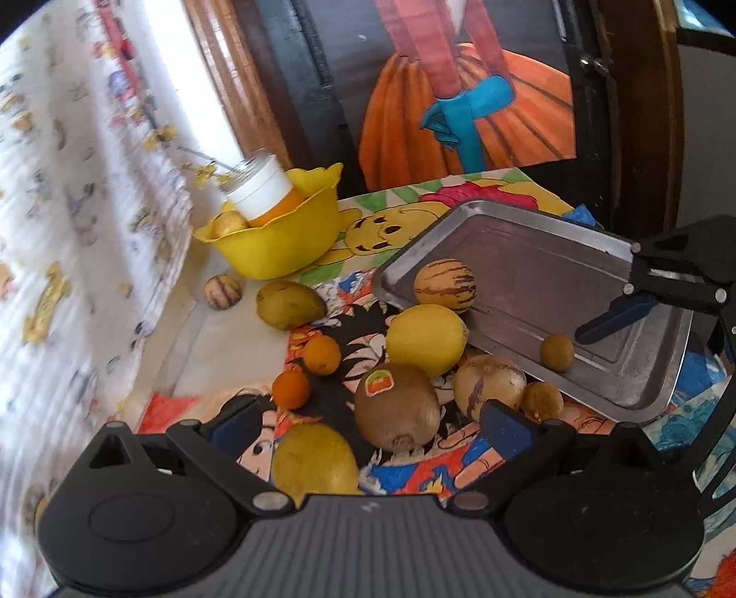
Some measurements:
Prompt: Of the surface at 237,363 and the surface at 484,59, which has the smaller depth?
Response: Checking the surface at 237,363 against the surface at 484,59, the one with less depth is the surface at 237,363.

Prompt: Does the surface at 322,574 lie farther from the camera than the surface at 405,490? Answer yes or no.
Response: no

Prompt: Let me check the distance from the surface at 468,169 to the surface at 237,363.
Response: The segment joining the surface at 468,169 and the surface at 237,363 has a length of 71.5 cm.

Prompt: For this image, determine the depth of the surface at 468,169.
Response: In this image, the depth of the surface at 468,169 is roughly 77.0 cm.

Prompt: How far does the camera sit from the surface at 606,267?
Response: Measured from the camera, the surface at 606,267 is 27.8 cm away.

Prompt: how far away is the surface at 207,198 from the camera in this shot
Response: From the lens, the surface at 207,198 is about 44.7 cm away.

